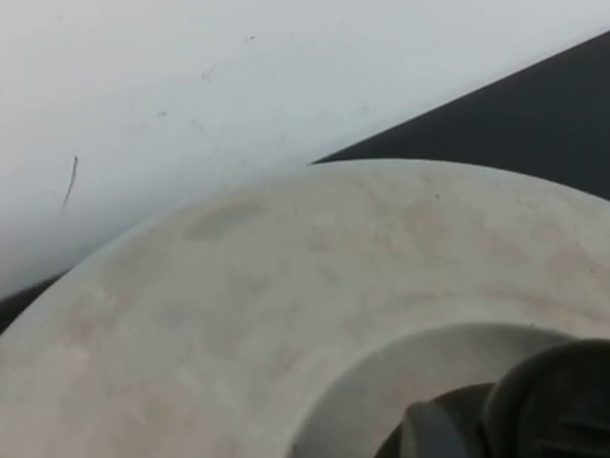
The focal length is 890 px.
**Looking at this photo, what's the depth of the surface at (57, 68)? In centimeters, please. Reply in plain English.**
Along the camera's viewing axis, the surface at (57, 68) is 32.8 centimetres out.

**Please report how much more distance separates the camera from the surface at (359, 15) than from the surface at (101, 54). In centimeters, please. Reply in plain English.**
From the camera, the surface at (359, 15) is more distant than the surface at (101, 54) by 6.7 centimetres.

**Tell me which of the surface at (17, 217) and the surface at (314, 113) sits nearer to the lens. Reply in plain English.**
Comparing the surface at (17, 217) with the surface at (314, 113), the nearer to the camera is the surface at (17, 217).

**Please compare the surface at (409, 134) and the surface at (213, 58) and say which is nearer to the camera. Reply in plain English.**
Between the surface at (409, 134) and the surface at (213, 58), the one closer to the camera is the surface at (213, 58).

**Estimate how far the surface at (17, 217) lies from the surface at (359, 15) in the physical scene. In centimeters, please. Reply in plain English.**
The vector from the surface at (359, 15) to the surface at (17, 217) has a length of 17.3 centimetres.

